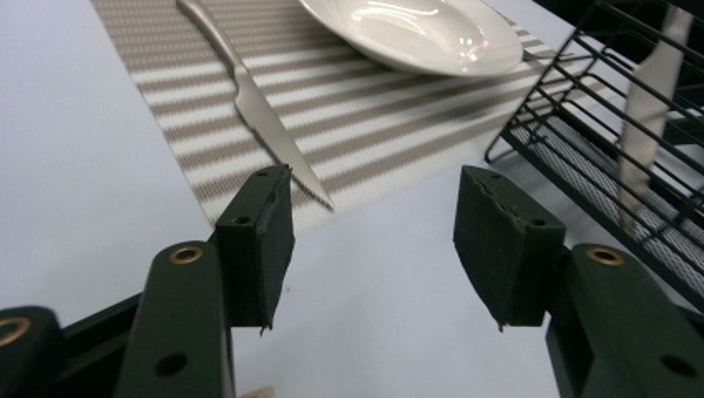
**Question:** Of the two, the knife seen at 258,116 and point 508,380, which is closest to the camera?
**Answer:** point 508,380

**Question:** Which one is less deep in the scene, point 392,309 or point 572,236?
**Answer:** point 392,309

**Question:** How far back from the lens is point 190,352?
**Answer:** 2.0 inches

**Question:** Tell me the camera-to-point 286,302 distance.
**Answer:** 6.2 inches

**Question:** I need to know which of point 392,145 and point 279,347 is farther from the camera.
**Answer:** point 392,145

